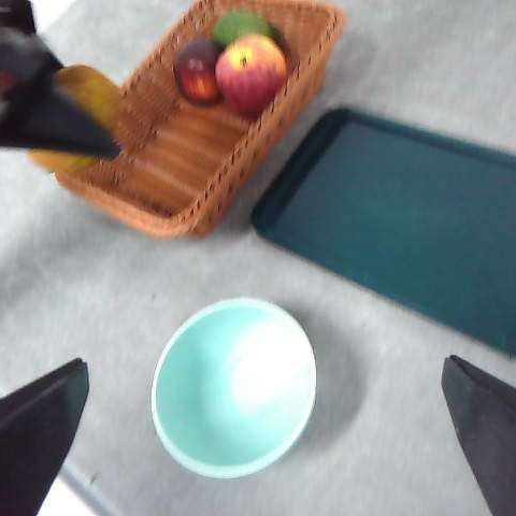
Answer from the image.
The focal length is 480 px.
If this photo were mirrored horizontally, on which side of the dark purple-red fruit at <197, 68> would the gripper appear, right or left?
left
Should a stitched panorama frame go on the left or right edge to reveal more space on the dark purple-red fruit at <197, 68>'s side of the gripper?
left
